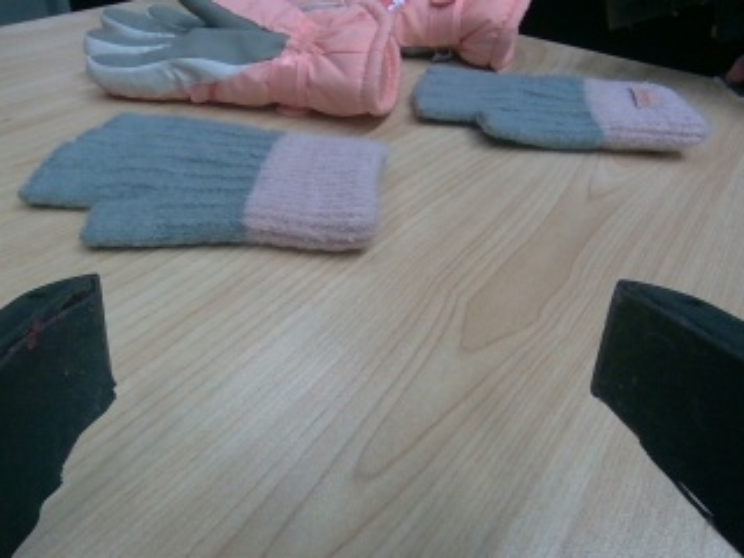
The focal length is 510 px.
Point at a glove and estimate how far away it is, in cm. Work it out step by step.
Location: (545, 110)
Edge pixels: (414, 101), (706, 122)
Size in the image = sqrt((706 - 414)^2 + (122 - 101)^2) = 293 px
Real size: about 15.5 cm
Depth = focal length * real size / size in the image = 510 * 15.5 / 293 = 27.0 cm
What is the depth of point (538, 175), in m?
0.259
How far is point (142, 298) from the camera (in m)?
0.182
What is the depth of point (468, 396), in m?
0.153
